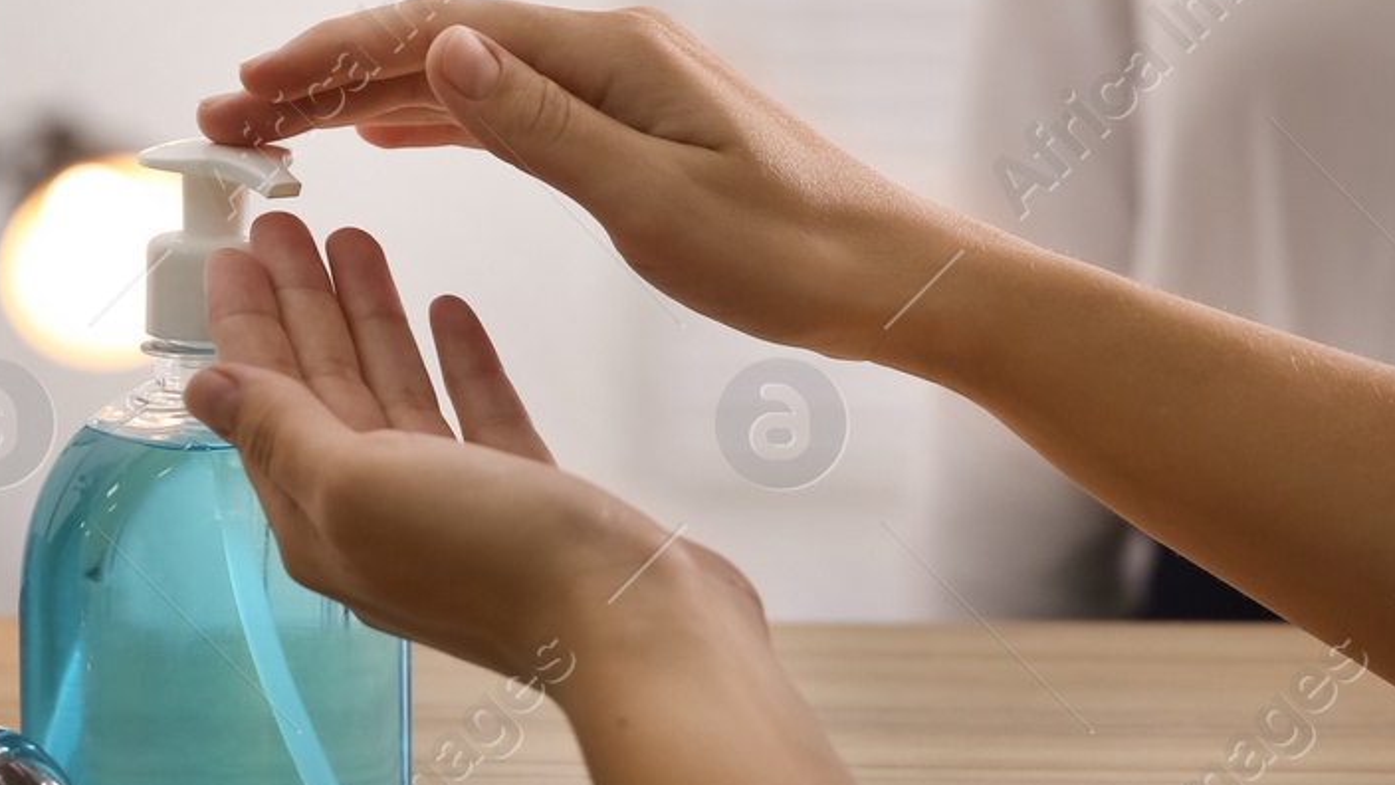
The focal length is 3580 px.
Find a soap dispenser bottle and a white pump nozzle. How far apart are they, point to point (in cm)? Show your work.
Soap dispenser bottle: at (201, 621), depth ≈ 79.8 cm
White pump nozzle: at (205, 232), depth ≈ 81.9 cm
Offset in the image plane ≈ 8.6 cm
Depth offset = 81.9 − 79.8 = 2.1 cm
Straight-line distance = √(offset in the image plane² + depth offset²) = √(8.6² + 2.1²) = 8.9 cm
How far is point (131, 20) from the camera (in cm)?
204.0
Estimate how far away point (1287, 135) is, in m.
1.358
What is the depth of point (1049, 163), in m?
1.436
